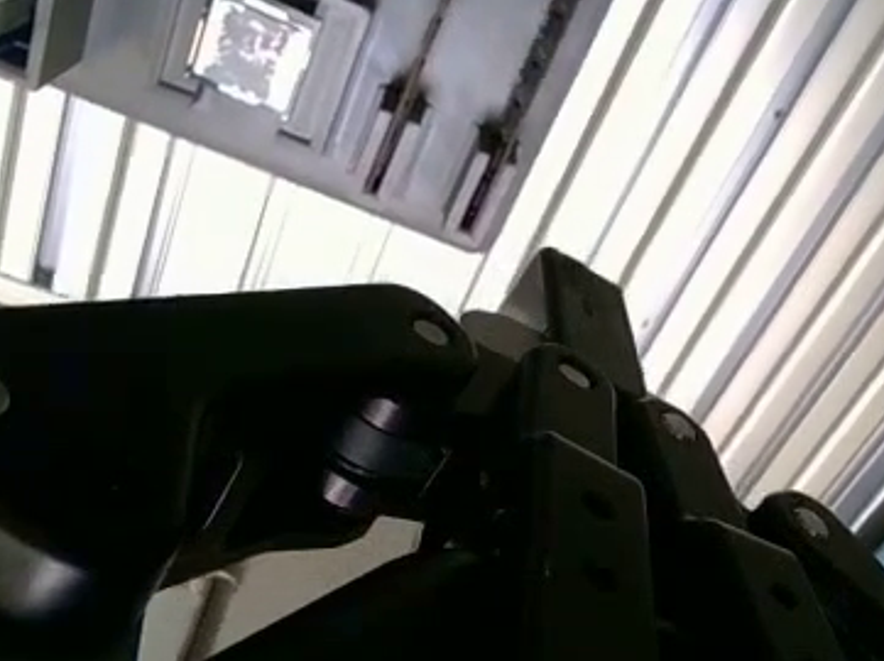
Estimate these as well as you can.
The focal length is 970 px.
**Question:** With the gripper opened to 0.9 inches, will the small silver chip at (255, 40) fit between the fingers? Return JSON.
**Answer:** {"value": false}

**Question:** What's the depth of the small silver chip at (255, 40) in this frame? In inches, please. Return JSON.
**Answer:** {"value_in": 12.5}

